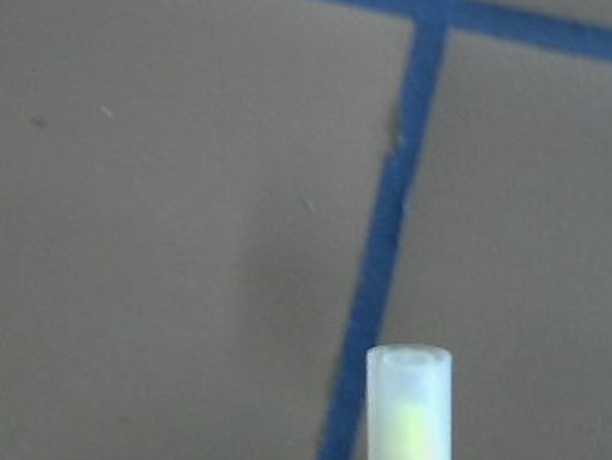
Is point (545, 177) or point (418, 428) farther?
point (545, 177)

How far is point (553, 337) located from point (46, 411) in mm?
150

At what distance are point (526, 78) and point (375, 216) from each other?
61mm

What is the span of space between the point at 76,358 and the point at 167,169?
0.06 metres

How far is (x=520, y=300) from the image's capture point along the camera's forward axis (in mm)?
224

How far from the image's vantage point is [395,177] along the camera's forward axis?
22.9 cm

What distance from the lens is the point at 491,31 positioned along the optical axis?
0.745ft

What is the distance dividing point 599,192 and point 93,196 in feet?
0.49

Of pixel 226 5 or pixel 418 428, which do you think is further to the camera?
pixel 226 5

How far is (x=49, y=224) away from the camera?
239mm

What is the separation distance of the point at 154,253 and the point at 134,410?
46 mm

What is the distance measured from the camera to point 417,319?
0.744 feet

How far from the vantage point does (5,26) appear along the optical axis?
24.3 centimetres

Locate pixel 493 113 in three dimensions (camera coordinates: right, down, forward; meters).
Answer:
(0.055, -0.034, 0.226)

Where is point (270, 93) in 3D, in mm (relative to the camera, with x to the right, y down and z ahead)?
(-11, -41, 233)

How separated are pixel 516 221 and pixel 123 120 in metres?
0.12

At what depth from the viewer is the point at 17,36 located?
0.795ft

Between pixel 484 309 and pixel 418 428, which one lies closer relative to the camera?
pixel 418 428

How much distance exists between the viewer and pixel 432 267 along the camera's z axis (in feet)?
0.74

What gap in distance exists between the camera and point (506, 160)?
8.87 inches

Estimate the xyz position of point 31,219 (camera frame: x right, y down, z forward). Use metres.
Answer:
(-0.083, -0.003, 0.240)
